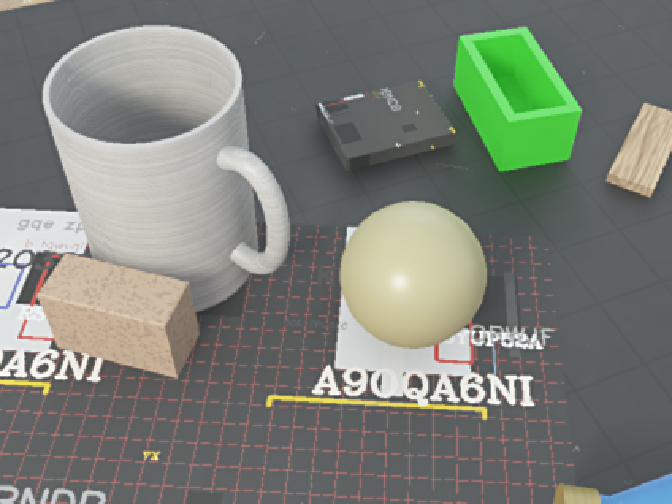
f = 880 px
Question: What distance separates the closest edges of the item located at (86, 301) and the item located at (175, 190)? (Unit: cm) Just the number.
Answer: 0.4

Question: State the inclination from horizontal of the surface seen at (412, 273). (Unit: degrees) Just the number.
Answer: 38

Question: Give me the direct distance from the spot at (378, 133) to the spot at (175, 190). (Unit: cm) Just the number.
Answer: 16.6

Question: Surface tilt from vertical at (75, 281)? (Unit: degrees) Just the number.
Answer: 90

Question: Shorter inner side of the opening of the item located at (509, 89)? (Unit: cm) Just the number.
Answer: 3.1

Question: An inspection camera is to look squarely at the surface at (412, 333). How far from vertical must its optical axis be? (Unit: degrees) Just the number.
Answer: 88

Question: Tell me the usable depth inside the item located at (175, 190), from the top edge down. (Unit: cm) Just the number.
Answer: 10.3

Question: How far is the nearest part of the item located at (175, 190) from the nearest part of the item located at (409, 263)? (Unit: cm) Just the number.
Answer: 2.5

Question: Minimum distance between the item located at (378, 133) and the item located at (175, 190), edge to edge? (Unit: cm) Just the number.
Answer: 6.4

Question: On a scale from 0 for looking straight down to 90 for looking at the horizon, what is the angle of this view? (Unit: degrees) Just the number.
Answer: 41

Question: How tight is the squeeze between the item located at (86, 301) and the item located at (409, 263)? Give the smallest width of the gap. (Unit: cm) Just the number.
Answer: 6.7

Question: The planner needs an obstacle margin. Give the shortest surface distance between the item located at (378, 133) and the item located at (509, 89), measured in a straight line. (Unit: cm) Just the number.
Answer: 1.8

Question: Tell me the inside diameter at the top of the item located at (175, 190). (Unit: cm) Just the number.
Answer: 7.8

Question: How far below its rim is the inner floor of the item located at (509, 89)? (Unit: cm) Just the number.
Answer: 3.1

